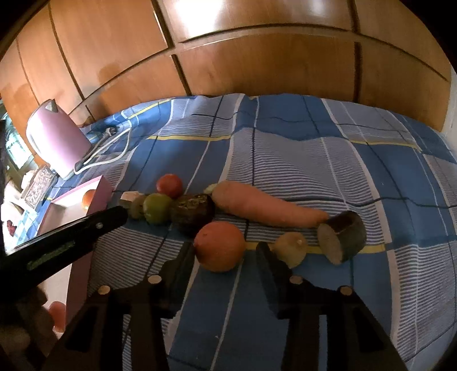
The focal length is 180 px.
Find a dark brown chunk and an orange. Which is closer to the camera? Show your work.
Dark brown chunk: pixel (194, 213), depth ~ 15.1 cm
Orange: pixel (220, 246), depth ~ 11.3 cm
Comparison: 11.3 < 15.1
Closer to the camera: orange
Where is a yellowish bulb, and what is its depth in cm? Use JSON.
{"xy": [291, 248], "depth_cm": 11.2}
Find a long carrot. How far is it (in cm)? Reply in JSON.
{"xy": [266, 205], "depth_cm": 14.1}
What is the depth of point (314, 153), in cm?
18.5
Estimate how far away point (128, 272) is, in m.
0.143
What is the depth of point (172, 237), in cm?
16.2
